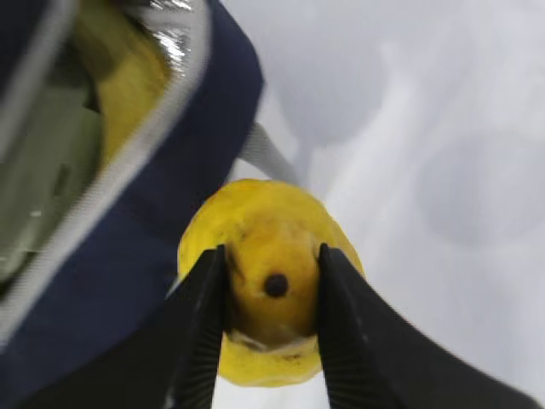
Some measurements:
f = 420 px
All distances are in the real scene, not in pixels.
how far away is the point at (402, 194) from the point at (531, 94) -> Around 11.8 cm.
Which one is more in the foreground, the point at (262, 305) or the point at (531, 94)? -> The point at (262, 305).
Looking at this photo, is the point at (290, 99) farther from the camera than the point at (399, 371)? Answer yes or no. -> Yes.
Is the point at (414, 216) nearer than 40 cm to the camera or not? Answer yes or no. -> Yes.
